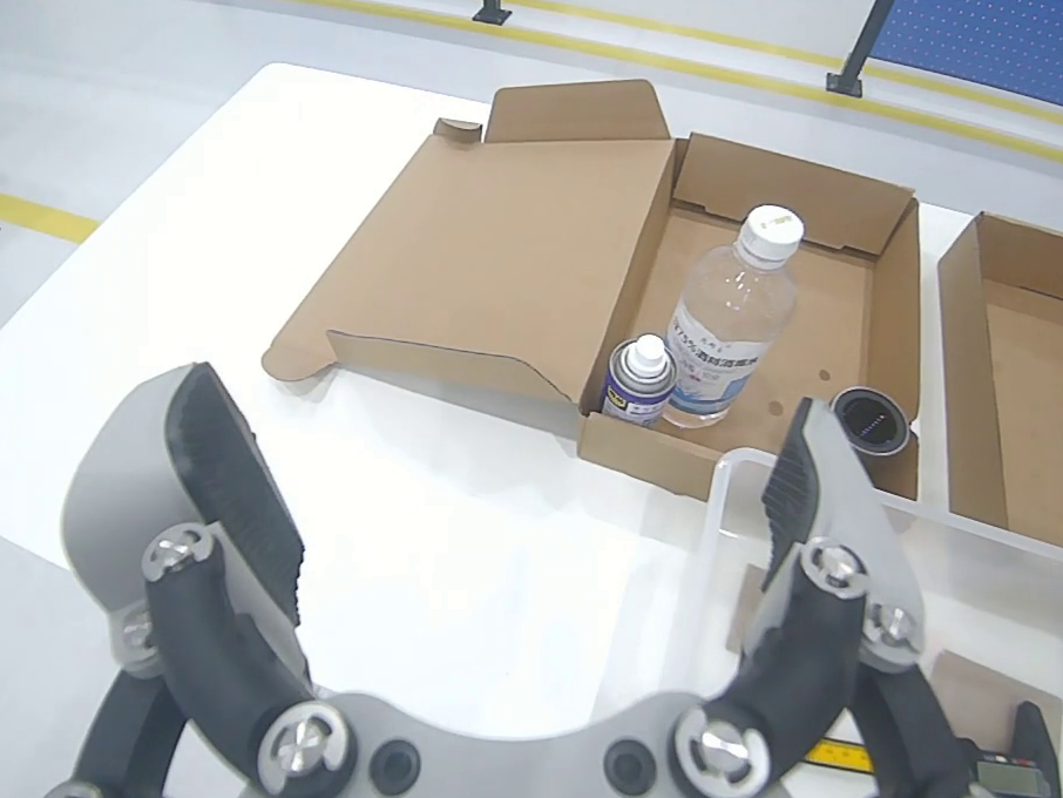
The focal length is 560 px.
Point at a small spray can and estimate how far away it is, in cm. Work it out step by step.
Pixel: (641, 370)
Edge pixels: (608, 371), (673, 385)
Size in the image = sqrt((673 - 608)^2 + (385 - 371)^2) = 66 px
Actual size ≈ 4.1 cm
Distance from the camera = focal length * actual size / size in the image = 560 * 4.1 / 66 = 34.8 cm
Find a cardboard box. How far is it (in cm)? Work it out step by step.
Pixel: (505, 262)
Edge pixels: (375, 205), (918, 359)
Size in the image = sqrt((918 - 375)^2 + (359 - 205)^2) = 564 px
Actual size ≈ 48.4 cm
Distance from the camera = focal length * actual size / size in the image = 560 * 48.4 / 564 = 48.1 cm
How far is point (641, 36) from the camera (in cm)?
226.3
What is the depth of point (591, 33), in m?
2.278
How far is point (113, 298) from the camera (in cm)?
50.5
